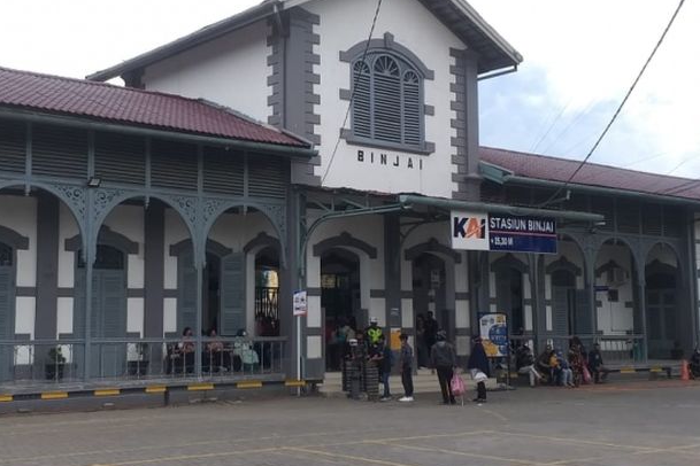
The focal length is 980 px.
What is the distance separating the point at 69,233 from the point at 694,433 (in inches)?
486

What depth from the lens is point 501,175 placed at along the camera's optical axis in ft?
80.8

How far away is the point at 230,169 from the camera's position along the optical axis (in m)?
20.8

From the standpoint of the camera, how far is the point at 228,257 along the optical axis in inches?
869

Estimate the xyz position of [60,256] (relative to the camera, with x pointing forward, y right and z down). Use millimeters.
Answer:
(19620, -5785, 470)

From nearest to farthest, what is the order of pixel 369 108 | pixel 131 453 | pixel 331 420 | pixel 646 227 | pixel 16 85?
pixel 131 453 → pixel 331 420 → pixel 16 85 → pixel 369 108 → pixel 646 227

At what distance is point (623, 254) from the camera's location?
3161 centimetres

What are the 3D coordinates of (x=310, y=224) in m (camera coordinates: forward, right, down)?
(22.03, -0.88, -0.19)

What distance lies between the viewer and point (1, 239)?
19.0m

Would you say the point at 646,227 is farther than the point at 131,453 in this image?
Yes

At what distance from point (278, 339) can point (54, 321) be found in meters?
4.70

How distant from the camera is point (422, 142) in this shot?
77.9 feet

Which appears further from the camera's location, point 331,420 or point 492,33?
point 492,33

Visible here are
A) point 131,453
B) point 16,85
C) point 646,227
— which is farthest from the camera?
point 646,227

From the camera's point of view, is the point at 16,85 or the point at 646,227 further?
the point at 646,227

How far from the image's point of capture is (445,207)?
840 inches

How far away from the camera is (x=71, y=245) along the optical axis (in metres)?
19.8

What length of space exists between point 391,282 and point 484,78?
638 cm

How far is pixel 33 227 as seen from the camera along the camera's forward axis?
19.4 meters

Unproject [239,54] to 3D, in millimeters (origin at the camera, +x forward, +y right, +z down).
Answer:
(23071, -2601, -4213)

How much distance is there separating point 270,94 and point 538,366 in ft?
32.9

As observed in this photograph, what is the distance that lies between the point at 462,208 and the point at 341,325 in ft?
14.5

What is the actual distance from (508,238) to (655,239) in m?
8.58
